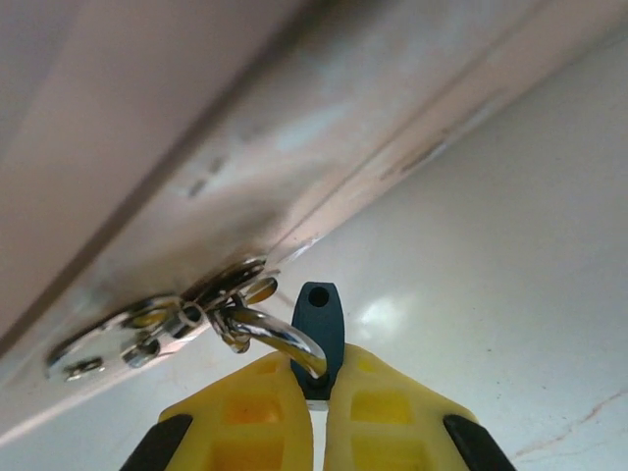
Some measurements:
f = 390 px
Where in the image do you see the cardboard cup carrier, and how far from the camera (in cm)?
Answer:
The camera can't see the cardboard cup carrier from here.
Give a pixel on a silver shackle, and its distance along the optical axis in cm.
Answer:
(285, 338), 8 centimeters
